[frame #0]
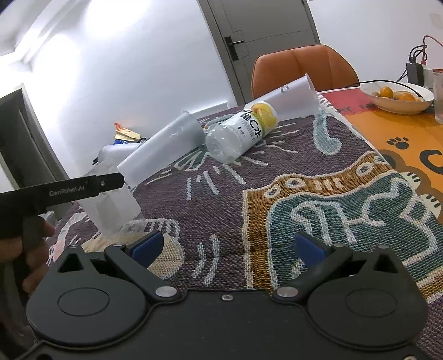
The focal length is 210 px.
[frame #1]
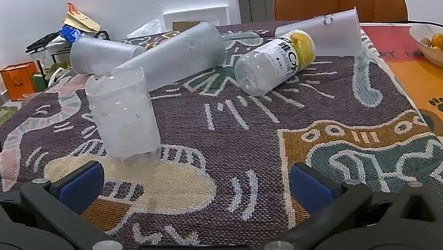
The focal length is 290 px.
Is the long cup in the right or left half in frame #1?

right

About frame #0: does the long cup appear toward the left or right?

right

